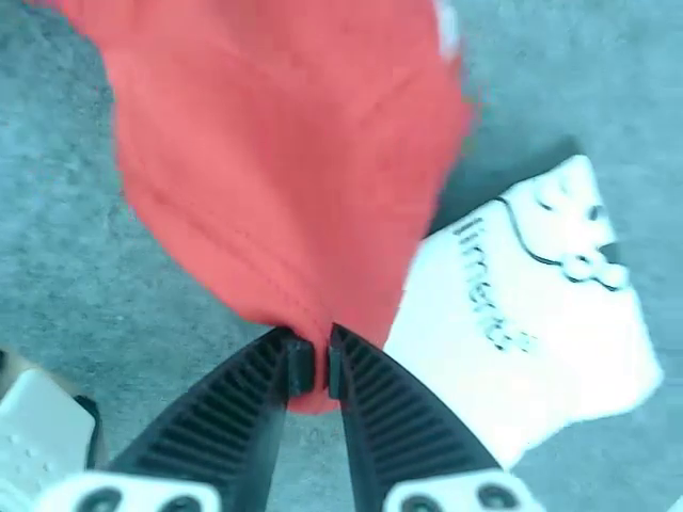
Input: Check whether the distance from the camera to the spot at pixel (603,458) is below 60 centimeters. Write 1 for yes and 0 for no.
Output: 1
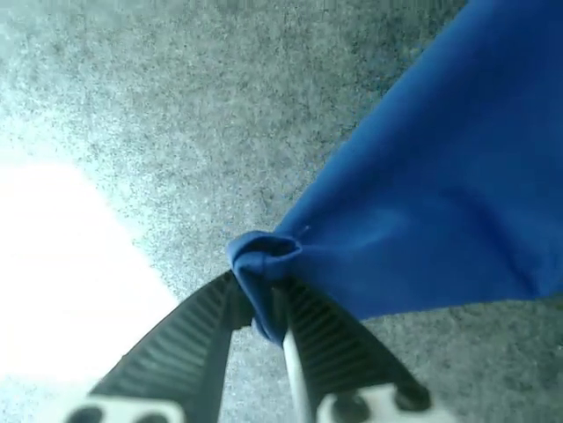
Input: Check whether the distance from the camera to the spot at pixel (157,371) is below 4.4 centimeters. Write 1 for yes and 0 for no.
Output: 0
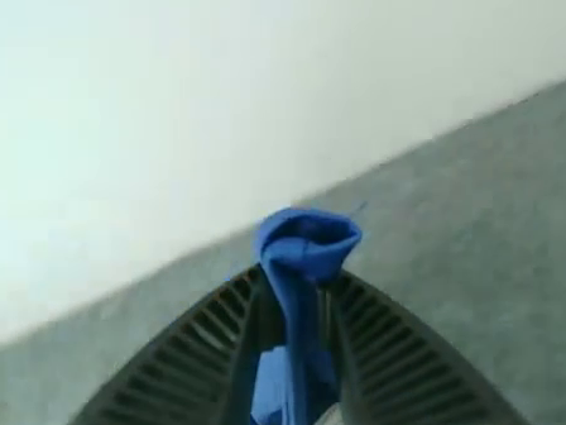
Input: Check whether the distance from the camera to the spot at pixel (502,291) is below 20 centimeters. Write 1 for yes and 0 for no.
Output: 0
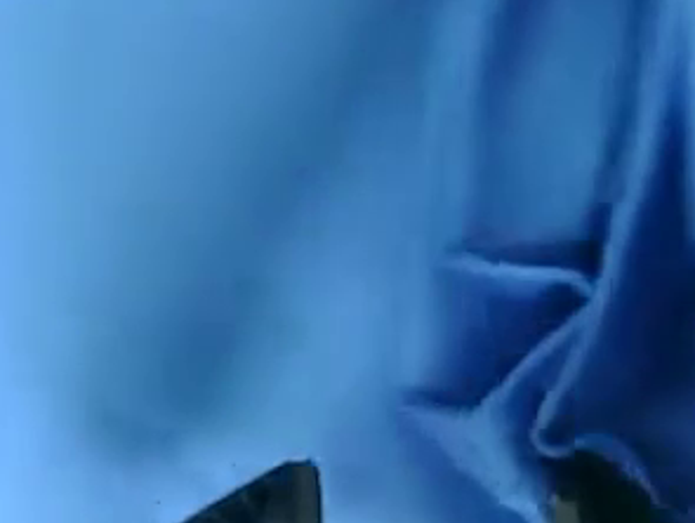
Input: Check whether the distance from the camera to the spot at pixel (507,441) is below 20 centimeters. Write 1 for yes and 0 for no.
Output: 1
